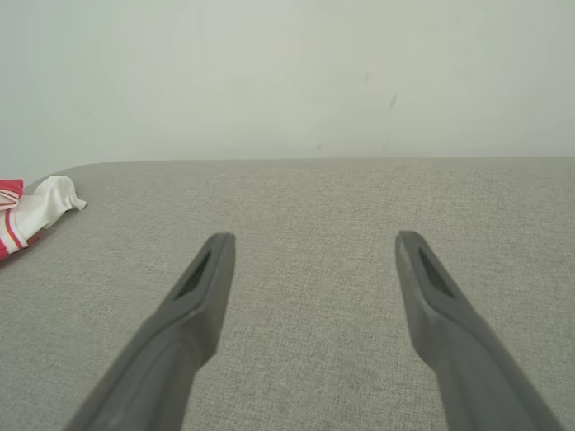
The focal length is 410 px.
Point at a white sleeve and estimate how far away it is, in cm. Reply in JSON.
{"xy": [40, 208], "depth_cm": 38.8}
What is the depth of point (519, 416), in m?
0.060
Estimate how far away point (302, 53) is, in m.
0.546
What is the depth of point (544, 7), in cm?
43.4
